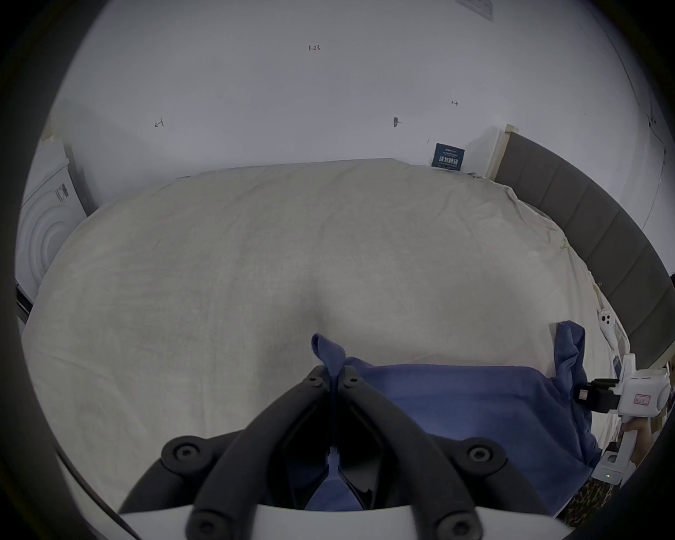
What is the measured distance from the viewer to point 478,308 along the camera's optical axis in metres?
0.293

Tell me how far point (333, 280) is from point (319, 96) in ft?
2.386

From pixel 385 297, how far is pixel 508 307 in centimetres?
24.5

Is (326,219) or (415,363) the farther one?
(326,219)

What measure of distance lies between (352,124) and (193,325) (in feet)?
2.761

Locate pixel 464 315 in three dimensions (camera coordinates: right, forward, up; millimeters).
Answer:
(196, 283, -70)

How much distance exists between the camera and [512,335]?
0.851 ft

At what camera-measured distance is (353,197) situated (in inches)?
19.81

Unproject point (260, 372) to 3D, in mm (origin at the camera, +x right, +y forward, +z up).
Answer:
(-87, 211, -116)

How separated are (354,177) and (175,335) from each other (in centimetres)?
60.0

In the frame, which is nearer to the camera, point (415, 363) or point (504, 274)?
point (415, 363)

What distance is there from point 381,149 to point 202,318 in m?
0.879

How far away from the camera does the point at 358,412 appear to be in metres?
0.069

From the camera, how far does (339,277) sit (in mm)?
318

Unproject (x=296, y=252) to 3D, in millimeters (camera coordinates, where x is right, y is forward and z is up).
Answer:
(-68, 349, 29)

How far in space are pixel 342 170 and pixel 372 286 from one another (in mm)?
494

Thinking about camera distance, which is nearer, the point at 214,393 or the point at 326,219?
the point at 214,393

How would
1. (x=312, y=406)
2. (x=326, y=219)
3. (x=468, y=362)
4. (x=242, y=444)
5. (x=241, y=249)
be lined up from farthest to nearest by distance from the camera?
1. (x=326, y=219)
2. (x=241, y=249)
3. (x=468, y=362)
4. (x=312, y=406)
5. (x=242, y=444)

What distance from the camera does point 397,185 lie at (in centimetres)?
59.2

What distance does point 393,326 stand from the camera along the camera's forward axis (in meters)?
0.267

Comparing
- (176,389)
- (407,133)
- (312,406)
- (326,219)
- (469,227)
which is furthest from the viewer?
(407,133)

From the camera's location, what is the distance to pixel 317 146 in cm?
74.8

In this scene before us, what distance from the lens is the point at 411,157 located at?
827 millimetres
